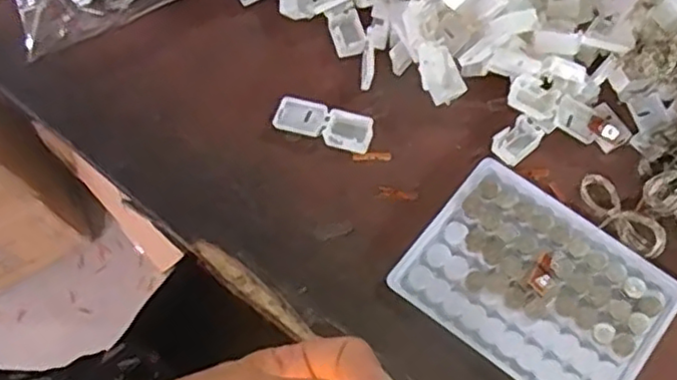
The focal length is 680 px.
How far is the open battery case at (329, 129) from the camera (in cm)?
39.3
